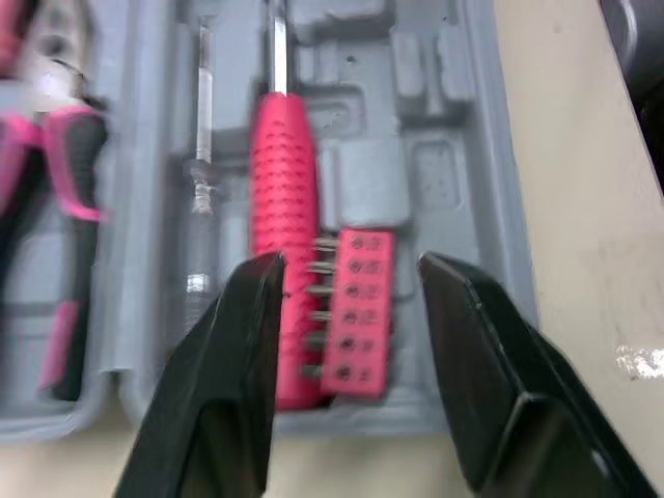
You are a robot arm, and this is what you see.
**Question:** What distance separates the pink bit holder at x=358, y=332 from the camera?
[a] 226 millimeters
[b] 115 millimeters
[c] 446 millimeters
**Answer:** [b]

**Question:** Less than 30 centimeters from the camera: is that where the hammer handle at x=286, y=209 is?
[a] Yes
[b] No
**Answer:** [a]

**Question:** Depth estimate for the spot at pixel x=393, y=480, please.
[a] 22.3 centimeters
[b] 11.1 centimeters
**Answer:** [b]

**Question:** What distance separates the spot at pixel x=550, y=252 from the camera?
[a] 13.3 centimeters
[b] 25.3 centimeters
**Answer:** [a]

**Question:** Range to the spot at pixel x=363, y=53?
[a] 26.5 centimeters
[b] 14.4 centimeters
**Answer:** [b]

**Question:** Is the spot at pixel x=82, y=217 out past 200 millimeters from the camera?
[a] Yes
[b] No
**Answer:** [b]

